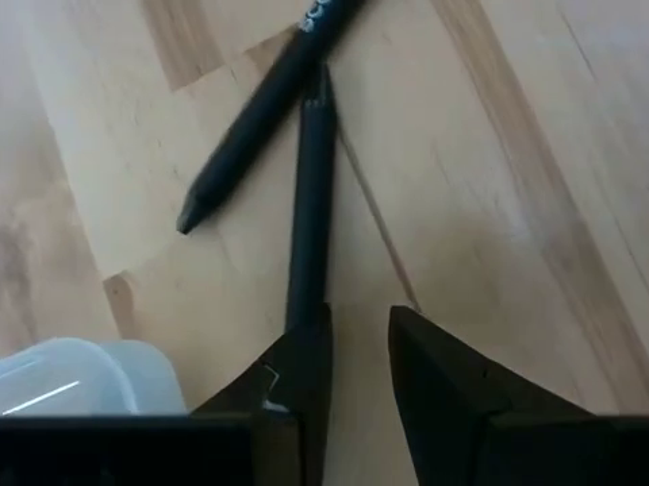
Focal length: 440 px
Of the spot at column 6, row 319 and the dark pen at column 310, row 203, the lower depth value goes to the dark pen at column 310, row 203.
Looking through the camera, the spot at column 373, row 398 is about 114 mm away.
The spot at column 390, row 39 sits 116 mm from the camera.
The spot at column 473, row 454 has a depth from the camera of 59 mm.
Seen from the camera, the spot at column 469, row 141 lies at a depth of 110 mm.
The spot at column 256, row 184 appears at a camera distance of 123 mm.
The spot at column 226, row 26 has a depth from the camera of 127 mm.
